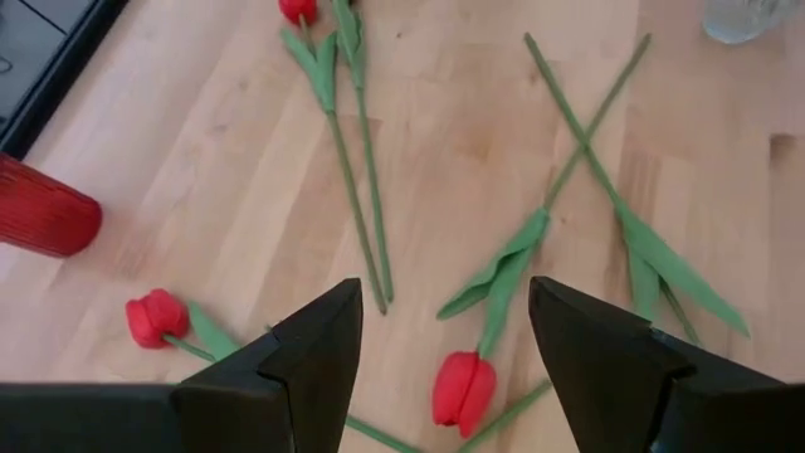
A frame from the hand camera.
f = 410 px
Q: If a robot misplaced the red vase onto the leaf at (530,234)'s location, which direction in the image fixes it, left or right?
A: Left
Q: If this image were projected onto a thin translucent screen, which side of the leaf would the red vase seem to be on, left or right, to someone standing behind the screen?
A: Right
